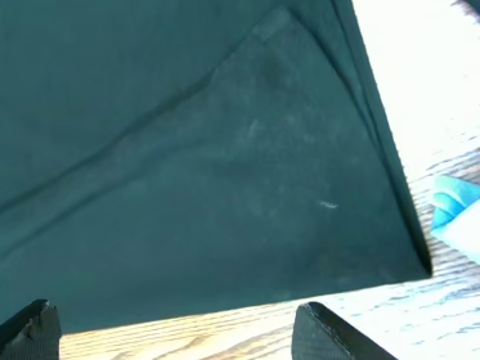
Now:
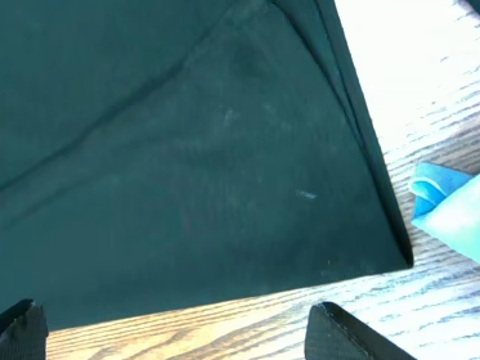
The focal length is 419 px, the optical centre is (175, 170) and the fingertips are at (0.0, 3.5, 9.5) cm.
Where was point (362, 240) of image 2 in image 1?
[381, 250]
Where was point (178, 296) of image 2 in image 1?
[196, 302]
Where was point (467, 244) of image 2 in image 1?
out of view
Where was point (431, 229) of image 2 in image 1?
[450, 240]
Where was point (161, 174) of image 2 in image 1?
[186, 183]
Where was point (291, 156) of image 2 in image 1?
[313, 167]
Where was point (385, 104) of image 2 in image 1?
[407, 119]
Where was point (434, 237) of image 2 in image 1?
[453, 248]
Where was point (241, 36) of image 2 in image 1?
[267, 52]
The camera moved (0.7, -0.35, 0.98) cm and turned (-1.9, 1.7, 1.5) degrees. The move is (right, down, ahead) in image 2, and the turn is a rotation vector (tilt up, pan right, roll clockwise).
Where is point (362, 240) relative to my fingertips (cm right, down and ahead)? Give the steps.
Same point in image 1: (381, 250)
Lens distortion: small
Without the rotation = (381, 250) rotated by (1.9, -1.7, -1.5) degrees = (366, 230)
Shift in y = 230 - 240 = -10 px
Pixels from centre = 230 - 170 = 60 px
Depth = (focal length * move down - pixels from centre * move ahead) / shift = (419 * (-0.35) - 60 * 0.98) / (-10) = (-146.65 - 58.8) / (-10) = -205.45 / (-10) = 20.5 cm
Right of the camera = (x - centre x) * depth / focal length = (362 - 175) * 20.5 / 419 = 9.1 cm
Down from the camera = (y - centre y) * depth / focal length = (240 - 170) * 20.5 / 419 = 3.4 cm
From the fingertips = (right, down, depth) - fingertips = (9.1, 3.4, 20.5) - (0.0, 3.5, 9.5) = (9.1, -0.1, 11.0) cm
Between the fingers? no
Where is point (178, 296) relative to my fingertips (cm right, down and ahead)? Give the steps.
Same point in image 1: (196, 302)
Lens distortion: small
Without the rotation = (196, 302) rotated by (1.9, -1.7, -1.5) degrees = (187, 286)
Shift in y = 286 - 296 = -10 px
Pixels from centre = 286 - 170 = 116 px
Depth = (focal length * move down - pixels from centre * move ahead) / shift = (419 * (-0.35) - 116 * 0.98) / (-10) = (-146.65 - 113.68) / (-10) = -260.33 / (-10) = 26.0 cm
Right of the camera = (x - centre x) * depth / focal length = (178 - 175) * 26.0 / 419 = 0.2 cm
Down from the camera = (y - centre y) * depth / focal length = (296 - 170) * 26.0 / 419 = 7.8 cm
From the fingertips = (right, down, depth) - fingertips = (0.2, 7.8, 26.0) - (0.0, 3.5, 9.5) = (0.2, 4.3, 16.5) cm
Between the fingers? no
